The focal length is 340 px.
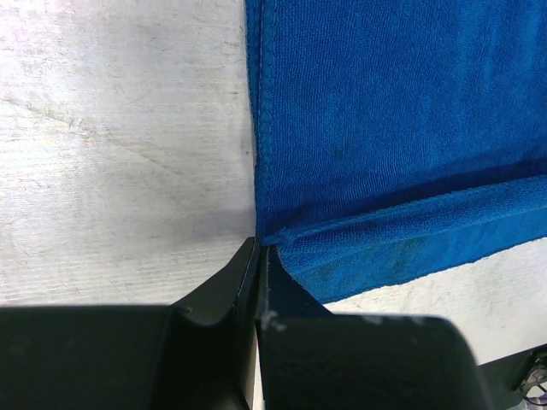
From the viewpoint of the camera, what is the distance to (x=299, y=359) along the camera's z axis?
0.03 meters

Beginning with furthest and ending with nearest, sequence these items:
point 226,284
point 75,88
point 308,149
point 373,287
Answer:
point 373,287 > point 308,149 > point 75,88 > point 226,284

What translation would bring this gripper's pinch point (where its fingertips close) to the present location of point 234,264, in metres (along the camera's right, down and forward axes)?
(-0.007, 0.001, -0.040)

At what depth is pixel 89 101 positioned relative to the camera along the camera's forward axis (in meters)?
0.12

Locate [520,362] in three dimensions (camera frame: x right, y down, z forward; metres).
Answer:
(0.292, 0.181, 0.391)

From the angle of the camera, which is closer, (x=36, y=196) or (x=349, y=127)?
(x=36, y=196)

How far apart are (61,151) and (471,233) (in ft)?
0.80

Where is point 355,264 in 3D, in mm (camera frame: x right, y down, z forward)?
(50, 33, 201)

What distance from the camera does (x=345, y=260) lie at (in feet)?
0.64

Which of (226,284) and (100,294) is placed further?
(100,294)

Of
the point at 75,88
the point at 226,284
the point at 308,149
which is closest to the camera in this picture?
the point at 226,284

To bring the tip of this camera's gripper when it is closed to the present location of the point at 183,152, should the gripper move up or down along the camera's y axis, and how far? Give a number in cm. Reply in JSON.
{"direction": "up", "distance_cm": 4.1}

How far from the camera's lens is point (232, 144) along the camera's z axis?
0.15 meters

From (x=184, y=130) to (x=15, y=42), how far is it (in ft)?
0.19

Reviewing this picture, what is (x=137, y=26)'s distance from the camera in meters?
0.12

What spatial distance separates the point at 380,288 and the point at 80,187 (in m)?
0.19

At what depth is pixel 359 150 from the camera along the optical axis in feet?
0.55

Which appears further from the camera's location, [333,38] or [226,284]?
[333,38]

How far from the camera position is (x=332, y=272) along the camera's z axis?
19.8cm

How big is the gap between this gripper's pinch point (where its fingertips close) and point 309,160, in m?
0.05

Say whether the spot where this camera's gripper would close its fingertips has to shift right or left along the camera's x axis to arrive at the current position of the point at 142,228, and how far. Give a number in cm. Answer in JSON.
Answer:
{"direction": "left", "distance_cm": 5.3}

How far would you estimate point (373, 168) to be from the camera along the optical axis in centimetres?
17.4

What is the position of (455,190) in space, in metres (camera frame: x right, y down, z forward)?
(0.110, -0.011, 0.200)

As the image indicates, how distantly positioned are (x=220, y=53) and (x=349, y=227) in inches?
4.13

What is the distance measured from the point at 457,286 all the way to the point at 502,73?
164 millimetres

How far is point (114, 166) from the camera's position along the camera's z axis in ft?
0.44

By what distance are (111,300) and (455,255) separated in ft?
0.73
